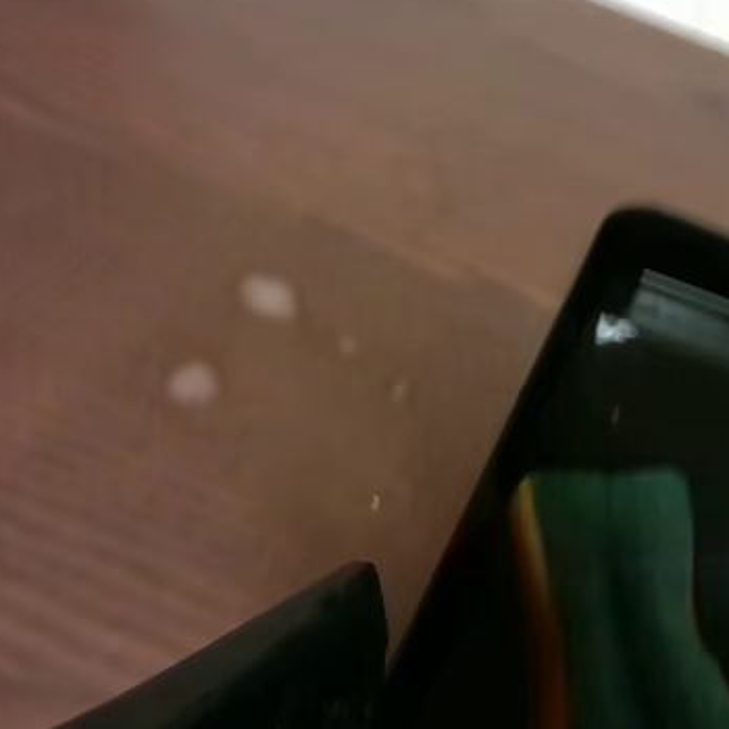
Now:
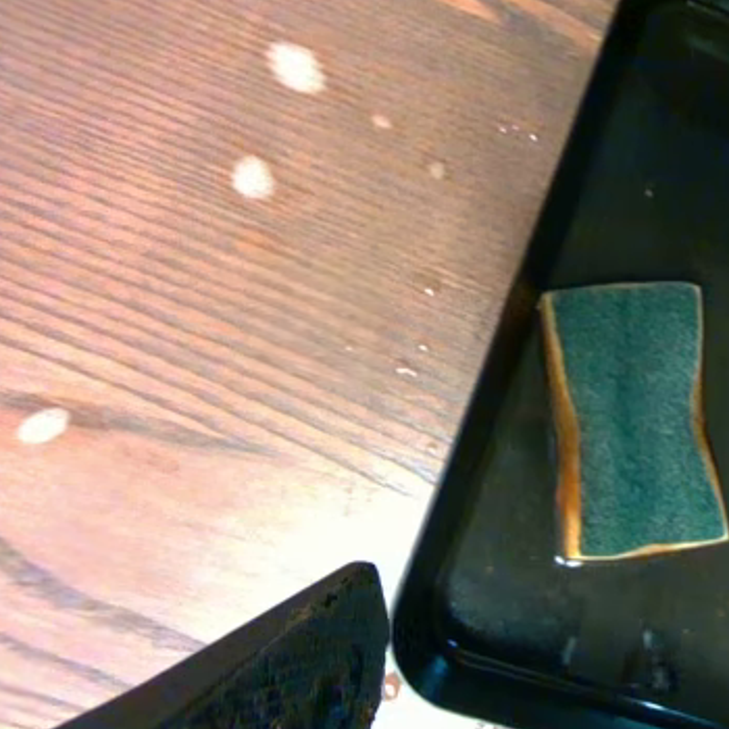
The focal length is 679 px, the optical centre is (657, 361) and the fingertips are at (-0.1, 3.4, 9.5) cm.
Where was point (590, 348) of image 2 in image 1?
[575, 537]
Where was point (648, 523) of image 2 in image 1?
out of view
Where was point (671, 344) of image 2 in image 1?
[663, 533]
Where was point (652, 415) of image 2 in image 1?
[649, 611]
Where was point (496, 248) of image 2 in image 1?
[454, 464]
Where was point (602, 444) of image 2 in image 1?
[593, 648]
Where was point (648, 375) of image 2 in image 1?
[641, 565]
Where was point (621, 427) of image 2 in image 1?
[614, 626]
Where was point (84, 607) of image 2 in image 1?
out of view
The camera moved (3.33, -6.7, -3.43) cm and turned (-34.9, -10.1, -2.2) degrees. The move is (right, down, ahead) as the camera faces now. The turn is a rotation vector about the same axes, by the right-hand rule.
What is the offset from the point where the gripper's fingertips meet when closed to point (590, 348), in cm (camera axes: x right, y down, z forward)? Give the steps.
In image 1: (575, 537)
Lens distortion: small
Without the rotation = (575, 537) rotated by (34.9, 10.1, 2.2) degrees = (700, 107)
Shift in y = 107 − 348 = -241 px
Pixels from centre = 107 − 361 = -254 px
Depth = (focal length × move down − pixels from centre × move ahead) / shift = (679 × (-6.7) − (-254) × (-3.43)) / (-241) = (-4549.3 − 871.22) / (-241) = -5420.52 / (-241) = 22.5 cm
Right of the camera = (x − centre x) × depth / focal length = (590 − 657) × 22.5 / 679 = -2.2 cm
Down from the camera = (y − centre y) × depth / focal length = (348 − 361) × 22.5 / 679 = -0.4 cm
From the fingertips = (right, down, depth) − fingertips = (-2.2, -0.4, 22.5) − (-0.1, 3.4, 9.5) = (-2.1, -3.8, 13.0) cm
Between the fingers? no
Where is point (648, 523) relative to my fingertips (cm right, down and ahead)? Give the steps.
In image 1: out of view, so can't triangulate
Depth ≈ 22.0 cm
Right of the camera = (x − centre x) × depth / focal length = (648 − 657) × 22.0 / 679 = -0.3 cm
Down from the camera = (y − centre y) × depth / focal length = (523 − 361) × 22.0 / 679 = 5.2 cm
From the fingertips = (right, down, depth) − fingertips = (-0.3, 5.2, 22.0) − (-0.1, 3.4, 9.5) = (-0.2, 1.8, 12.5) cm
Between the fingers? no
